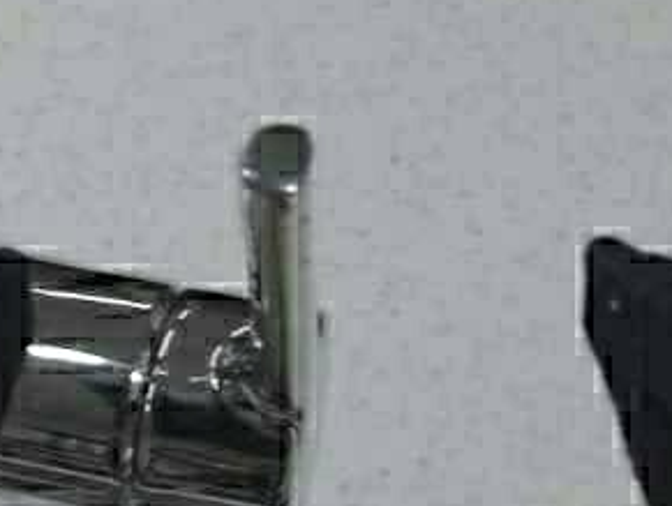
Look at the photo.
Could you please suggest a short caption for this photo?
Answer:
Shiny metal object near dark gripper fingers
What's the distance from my viewpoint to the chrome faucet lever at (278, 276) (cm)?
Answer:
18.0
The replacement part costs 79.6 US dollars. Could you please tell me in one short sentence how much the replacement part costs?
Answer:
The replacement part costs 79.6 US dollars.
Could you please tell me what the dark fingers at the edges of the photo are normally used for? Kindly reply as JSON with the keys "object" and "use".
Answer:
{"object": "gripper fingers", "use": "grasping and holding objects"}
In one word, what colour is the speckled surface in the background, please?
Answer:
Grey
